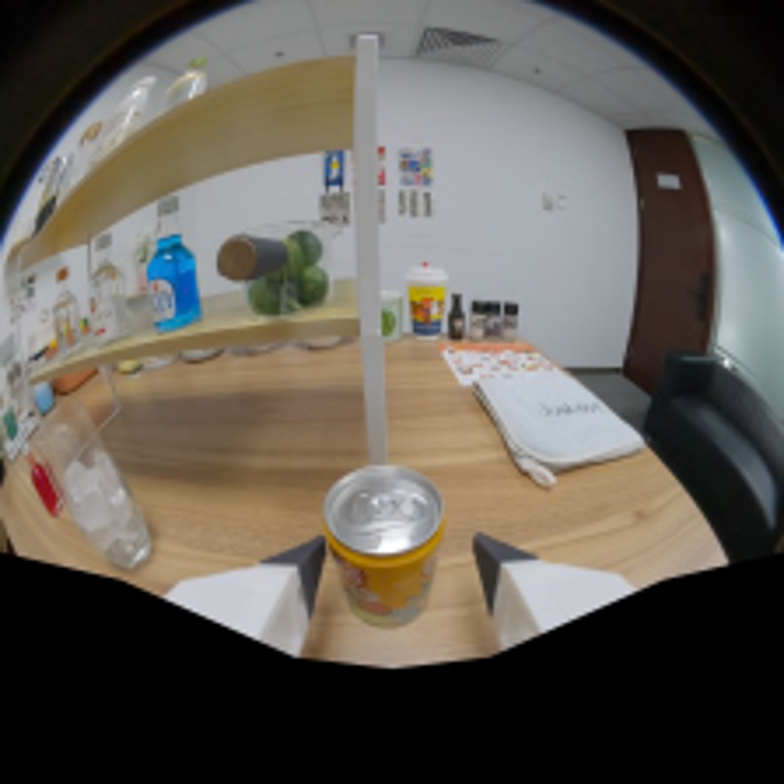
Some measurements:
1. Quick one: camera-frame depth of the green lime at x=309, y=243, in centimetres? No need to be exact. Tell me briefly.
Roughly 15 cm from the viewpoint.
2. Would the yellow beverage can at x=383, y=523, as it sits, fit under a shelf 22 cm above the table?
yes
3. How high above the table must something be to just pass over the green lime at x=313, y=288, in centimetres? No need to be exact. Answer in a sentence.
Its top is 18 cm up.
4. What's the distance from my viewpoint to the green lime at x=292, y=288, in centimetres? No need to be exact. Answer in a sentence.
It's 16 cm away.
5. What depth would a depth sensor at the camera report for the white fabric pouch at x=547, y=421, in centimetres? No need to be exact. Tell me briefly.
Roughly 31 cm from the viewpoint.
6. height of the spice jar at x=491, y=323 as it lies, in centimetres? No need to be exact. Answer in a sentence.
It stands 8 cm high.
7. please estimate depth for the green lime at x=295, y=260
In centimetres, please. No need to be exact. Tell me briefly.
Approximately 15 cm.
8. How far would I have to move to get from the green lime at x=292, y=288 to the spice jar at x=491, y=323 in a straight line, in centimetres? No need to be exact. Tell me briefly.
roughly 53 cm
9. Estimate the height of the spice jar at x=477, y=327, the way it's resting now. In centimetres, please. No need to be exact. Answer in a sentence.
Its top is 7 cm up.
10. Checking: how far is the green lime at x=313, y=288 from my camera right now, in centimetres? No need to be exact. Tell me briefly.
Approximately 17 cm.
